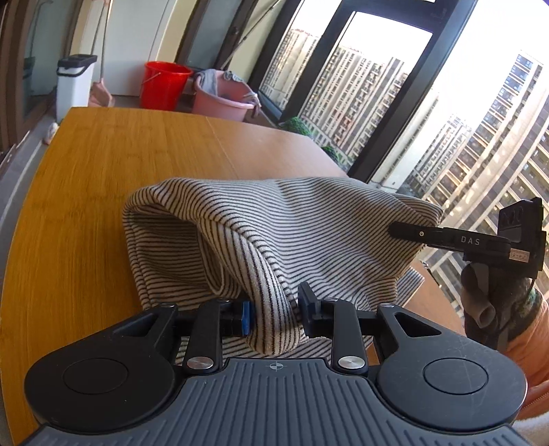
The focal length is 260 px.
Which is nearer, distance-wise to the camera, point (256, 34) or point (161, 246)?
point (161, 246)

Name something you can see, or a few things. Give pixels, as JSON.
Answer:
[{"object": "soft cream-and-black striped knit garment", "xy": [292, 219]}]

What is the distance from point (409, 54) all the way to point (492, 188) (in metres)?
0.657

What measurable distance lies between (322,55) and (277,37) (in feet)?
2.128

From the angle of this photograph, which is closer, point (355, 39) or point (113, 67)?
point (355, 39)

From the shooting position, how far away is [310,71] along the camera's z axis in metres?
1.309

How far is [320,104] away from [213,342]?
1490 millimetres

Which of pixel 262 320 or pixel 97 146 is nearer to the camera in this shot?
pixel 262 320

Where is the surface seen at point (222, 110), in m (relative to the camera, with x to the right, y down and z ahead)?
(-0.303, -0.691, 1.386)

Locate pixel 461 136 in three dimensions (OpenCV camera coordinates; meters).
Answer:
(0.709, -0.345, 0.733)

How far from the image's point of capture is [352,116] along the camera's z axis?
3.743 ft

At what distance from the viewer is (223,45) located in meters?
1.579

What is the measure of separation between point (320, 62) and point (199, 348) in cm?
158.0

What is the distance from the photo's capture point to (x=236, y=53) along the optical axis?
1642 mm

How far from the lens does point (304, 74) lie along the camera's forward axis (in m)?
1.334

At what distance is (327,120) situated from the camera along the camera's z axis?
1.297m

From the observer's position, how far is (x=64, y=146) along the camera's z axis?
23.5cm

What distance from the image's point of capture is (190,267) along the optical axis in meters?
0.155
